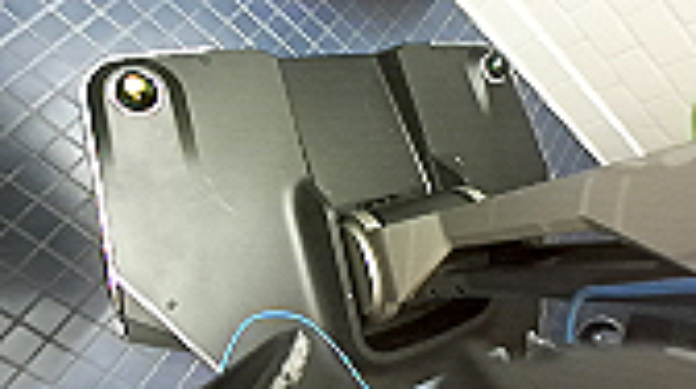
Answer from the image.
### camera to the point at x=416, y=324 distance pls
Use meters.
Approximately 0.48 m.

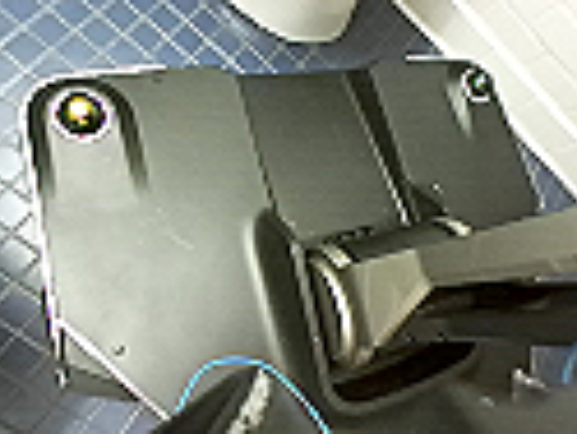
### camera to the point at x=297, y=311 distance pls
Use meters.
Approximately 0.40 m.

